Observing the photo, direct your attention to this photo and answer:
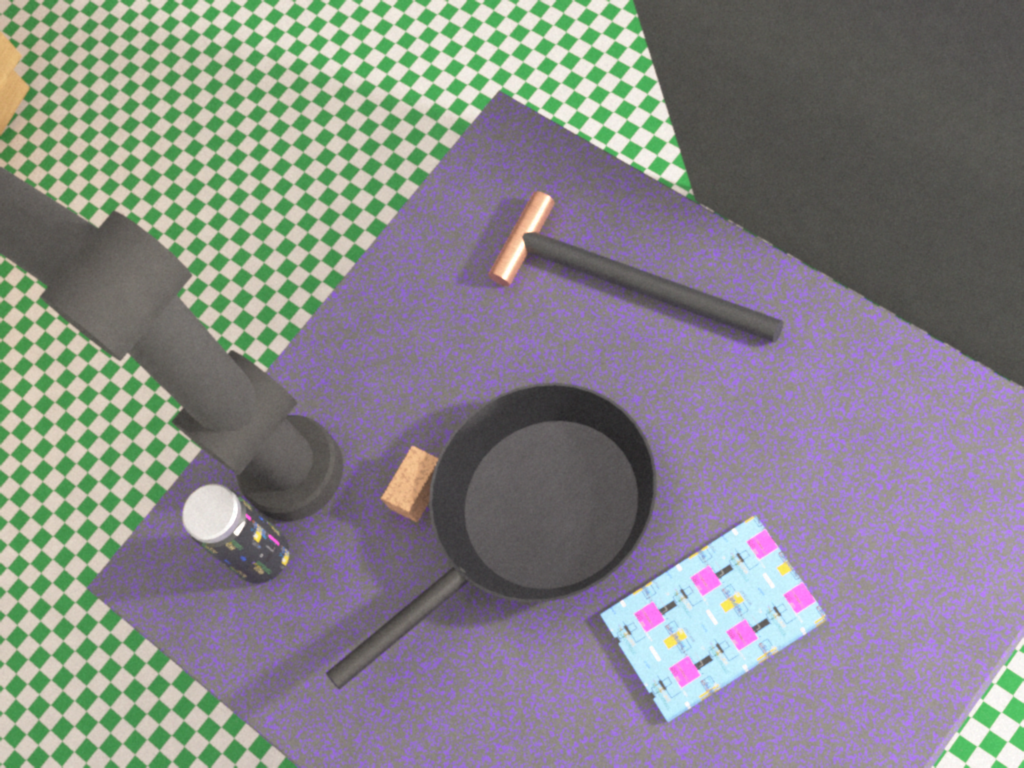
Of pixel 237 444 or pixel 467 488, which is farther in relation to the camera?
pixel 467 488

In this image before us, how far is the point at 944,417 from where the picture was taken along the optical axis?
1794mm

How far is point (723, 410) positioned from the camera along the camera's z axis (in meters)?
1.857

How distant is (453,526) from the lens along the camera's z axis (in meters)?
1.856

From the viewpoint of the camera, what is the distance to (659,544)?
5.954ft

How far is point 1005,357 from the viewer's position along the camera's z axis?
241.3 cm

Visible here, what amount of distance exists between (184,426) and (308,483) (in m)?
0.193

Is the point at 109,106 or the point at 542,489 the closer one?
the point at 542,489

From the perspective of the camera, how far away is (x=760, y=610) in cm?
175.0

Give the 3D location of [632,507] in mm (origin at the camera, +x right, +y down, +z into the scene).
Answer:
(124, 128, 1834)

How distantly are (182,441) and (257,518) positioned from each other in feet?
3.157

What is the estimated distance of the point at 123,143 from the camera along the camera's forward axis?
3025 millimetres

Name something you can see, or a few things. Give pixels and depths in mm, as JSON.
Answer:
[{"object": "hammer", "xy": [619, 274], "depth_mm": 1924}, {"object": "box", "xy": [411, 484], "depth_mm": 1873}]

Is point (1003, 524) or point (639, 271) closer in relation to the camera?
point (1003, 524)

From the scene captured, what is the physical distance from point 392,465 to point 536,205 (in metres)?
0.332

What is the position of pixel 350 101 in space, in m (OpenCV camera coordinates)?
(-0.268, -0.468, 2.943)

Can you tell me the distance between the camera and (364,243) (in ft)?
9.263

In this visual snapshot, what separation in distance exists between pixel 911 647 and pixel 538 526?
39.8 centimetres
